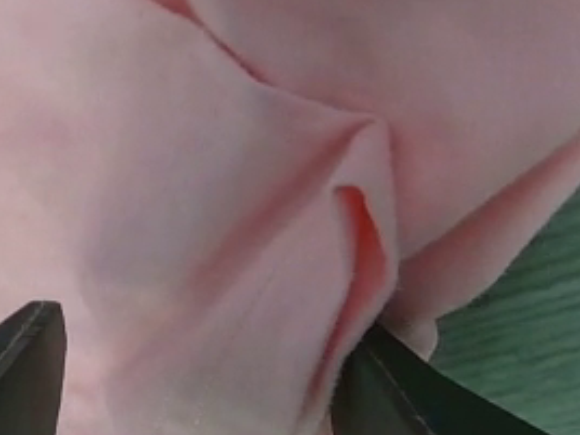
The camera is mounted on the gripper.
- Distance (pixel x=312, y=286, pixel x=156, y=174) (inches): 1.3
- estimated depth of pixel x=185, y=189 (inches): 5.7
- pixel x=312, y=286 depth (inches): 5.6
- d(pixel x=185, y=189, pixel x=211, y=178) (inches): 0.2
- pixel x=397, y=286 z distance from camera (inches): 5.6
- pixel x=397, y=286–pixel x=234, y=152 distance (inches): 1.4
